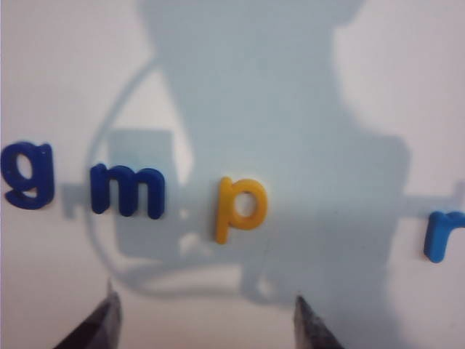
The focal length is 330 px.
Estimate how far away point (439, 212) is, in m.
0.15
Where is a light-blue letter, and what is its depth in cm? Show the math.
Position in the image: (442, 233)
Edge pixels: (439, 262), (448, 212)
Apparent size = √((448 - 439)² + (262 - 212)²) = 51 px
True size ≈ 2.3 cm
Depth = focal length × true size / apparent size = 330 × 2.3 / 51 = 14.9 cm
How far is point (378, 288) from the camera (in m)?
0.16
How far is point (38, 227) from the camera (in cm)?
16.7
